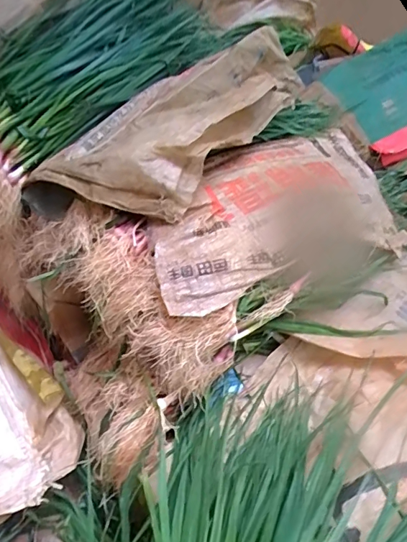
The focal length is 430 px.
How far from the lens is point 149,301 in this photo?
1.893 ft

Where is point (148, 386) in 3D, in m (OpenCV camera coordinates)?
(-0.078, 0.164, 0.611)

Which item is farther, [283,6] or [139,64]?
[283,6]

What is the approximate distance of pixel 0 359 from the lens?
2.732ft

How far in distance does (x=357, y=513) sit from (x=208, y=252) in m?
0.35

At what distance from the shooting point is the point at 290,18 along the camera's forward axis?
1.35 m

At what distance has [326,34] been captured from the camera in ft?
3.87

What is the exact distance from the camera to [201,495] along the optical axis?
460mm

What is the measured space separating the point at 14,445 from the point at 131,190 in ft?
1.48

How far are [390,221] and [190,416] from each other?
52.5cm

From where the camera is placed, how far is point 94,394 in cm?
72.1

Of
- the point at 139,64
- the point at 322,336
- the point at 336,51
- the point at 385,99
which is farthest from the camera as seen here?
the point at 336,51

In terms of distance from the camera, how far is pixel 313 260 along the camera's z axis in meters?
0.63

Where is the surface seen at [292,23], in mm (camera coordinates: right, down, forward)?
(283, -790, 1370)

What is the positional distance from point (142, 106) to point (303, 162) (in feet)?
0.96

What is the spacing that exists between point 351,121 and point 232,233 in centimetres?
61.7

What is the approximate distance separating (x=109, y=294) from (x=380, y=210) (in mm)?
524

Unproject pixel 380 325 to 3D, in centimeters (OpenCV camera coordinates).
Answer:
(28.5, 8.8, 69.1)

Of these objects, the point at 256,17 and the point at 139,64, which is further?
the point at 256,17

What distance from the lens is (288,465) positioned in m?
0.50

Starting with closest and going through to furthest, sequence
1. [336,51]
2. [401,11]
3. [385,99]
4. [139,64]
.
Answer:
[139,64], [385,99], [336,51], [401,11]

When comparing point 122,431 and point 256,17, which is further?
point 256,17

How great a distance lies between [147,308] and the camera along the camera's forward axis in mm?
576
